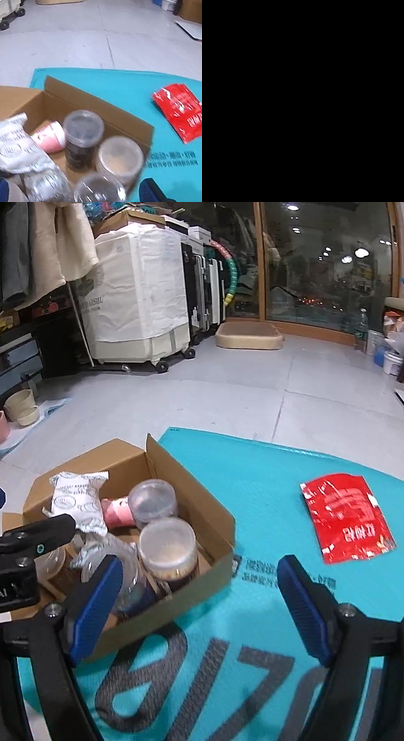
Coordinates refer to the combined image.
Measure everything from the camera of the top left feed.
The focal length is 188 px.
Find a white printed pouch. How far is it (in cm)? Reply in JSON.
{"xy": [16, 148], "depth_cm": 22.9}
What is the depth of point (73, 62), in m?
0.586
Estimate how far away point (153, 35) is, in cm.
75.3
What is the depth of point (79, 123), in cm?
26.8
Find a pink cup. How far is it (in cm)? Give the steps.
Position in the image: (50, 136)
Edges: (43, 126), (58, 151)
Size in the image = √((58 - 43)² + (151 - 126)²) = 29 px
Physical size ≈ 5.3 cm
Distance = focal length · physical size / size in the image = 188 · 5.3 / 29 = 34.4 cm
